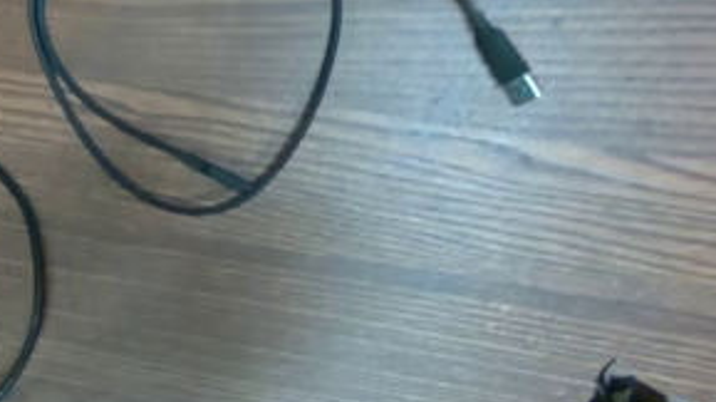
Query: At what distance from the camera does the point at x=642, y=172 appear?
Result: Approximately 424 millimetres.
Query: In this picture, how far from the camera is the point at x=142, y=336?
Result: It's roughly 407 millimetres from the lens.
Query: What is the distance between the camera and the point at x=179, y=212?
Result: That's 404 millimetres.
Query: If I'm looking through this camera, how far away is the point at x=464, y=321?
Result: I'd estimate 421 millimetres.
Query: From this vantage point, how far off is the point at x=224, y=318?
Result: The point at x=224, y=318 sits about 410 millimetres away.
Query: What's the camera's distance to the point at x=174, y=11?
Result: 397 millimetres from the camera.
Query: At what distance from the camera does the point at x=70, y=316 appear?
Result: Its depth is about 403 millimetres.
